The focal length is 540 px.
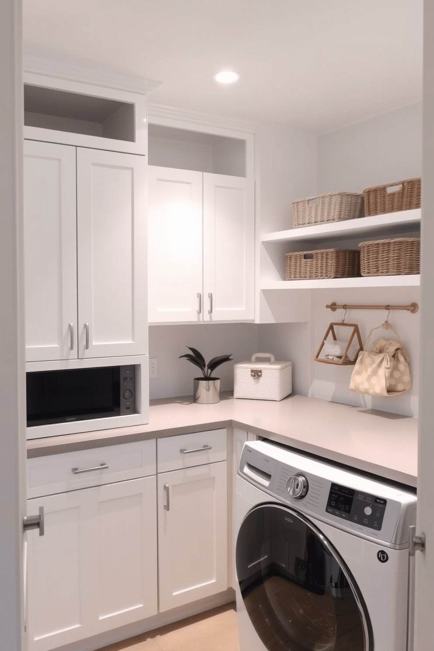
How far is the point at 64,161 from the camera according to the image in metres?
2.18

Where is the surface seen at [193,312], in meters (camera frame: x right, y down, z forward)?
(-0.12, -0.07, 2.71)

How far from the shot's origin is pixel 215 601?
258 cm

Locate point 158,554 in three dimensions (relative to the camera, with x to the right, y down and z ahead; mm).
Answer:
(-253, 987, 2338)

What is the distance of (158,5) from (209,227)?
3.89 feet

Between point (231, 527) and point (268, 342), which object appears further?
point (268, 342)

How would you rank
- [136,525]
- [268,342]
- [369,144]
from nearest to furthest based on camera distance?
[136,525] → [369,144] → [268,342]

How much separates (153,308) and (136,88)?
971 millimetres

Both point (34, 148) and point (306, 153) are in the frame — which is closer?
point (34, 148)

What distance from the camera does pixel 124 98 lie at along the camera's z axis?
2.30 meters

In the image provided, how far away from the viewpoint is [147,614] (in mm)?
2328

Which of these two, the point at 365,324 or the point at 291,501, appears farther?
the point at 365,324

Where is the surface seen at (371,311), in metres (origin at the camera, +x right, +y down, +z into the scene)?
(0.78, -0.07, 2.74)

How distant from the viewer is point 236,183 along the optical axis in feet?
9.21

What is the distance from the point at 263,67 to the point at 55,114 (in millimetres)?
1046

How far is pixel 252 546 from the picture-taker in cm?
204

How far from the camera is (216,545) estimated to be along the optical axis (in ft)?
8.21

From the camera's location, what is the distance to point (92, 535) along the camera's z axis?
218 cm

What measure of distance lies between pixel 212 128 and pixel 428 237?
79.6 inches

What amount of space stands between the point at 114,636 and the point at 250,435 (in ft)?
3.41

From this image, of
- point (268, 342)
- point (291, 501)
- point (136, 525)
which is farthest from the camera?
point (268, 342)

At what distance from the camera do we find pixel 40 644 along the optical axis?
2.09 meters

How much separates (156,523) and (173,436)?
376 mm
